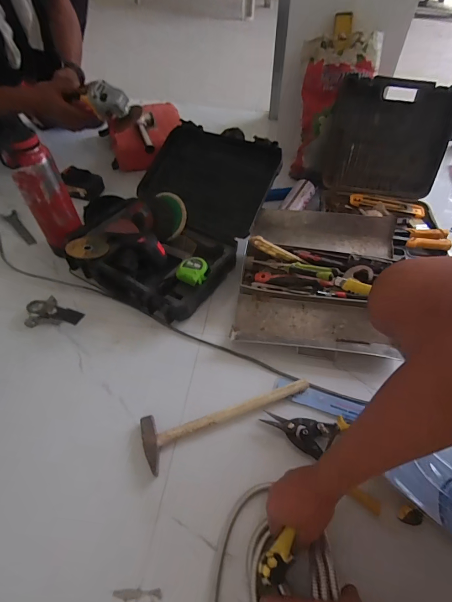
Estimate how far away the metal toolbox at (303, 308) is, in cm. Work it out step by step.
Edge pixels: (243, 261), (392, 261)
Physical span across the view: about 35.4 cm
Apparent span = 392 - 243 = 149 px
Focal length: about 320 px
Distance = focal length * physical span / apparent span = 320 * 35.4 / 149 = 76.0 cm
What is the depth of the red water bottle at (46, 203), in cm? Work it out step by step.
Edge pixels: (10, 146), (64, 255)
Physical span across the view: about 27.3 cm
Apparent span = sqrt((64 - 10)^2 + (255 - 146)^2) = 122 px
Distance = focal length * physical span / apparent span = 320 * 27.3 / 122 = 71.6 cm
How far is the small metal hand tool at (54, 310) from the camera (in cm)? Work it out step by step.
Edge pixels: (25, 319), (84, 316)
Physical span across the view: about 12.7 cm
Apparent span = sqrt((84 - 25)^2 + (319 - 316)^2) = 59 px
Distance = focal length * physical span / apparent span = 320 * 12.7 / 59 = 68.9 cm
